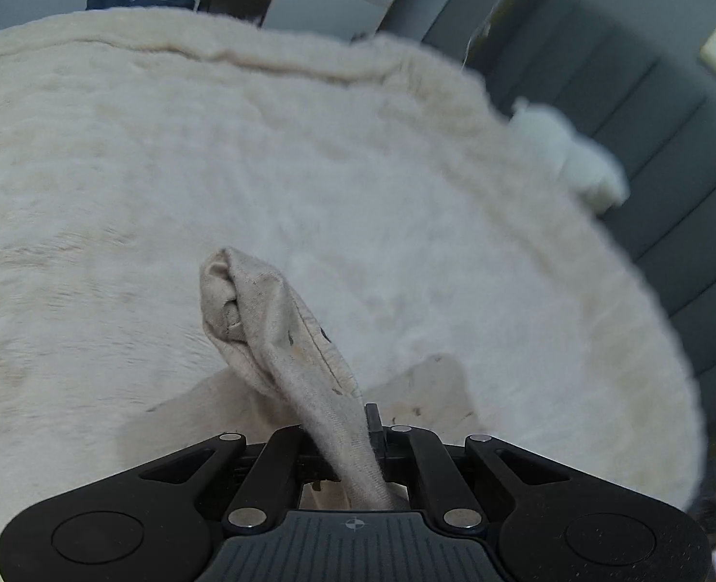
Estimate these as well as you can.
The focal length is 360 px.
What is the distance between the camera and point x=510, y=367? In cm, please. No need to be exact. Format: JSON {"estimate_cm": 37}
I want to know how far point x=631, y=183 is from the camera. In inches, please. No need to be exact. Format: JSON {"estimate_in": 32}
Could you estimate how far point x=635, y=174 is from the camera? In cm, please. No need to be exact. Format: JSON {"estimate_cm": 80}
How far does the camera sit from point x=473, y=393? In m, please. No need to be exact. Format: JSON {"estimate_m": 0.33}
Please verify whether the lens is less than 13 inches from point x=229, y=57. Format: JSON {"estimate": false}
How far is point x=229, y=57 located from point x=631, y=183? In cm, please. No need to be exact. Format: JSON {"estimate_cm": 105}
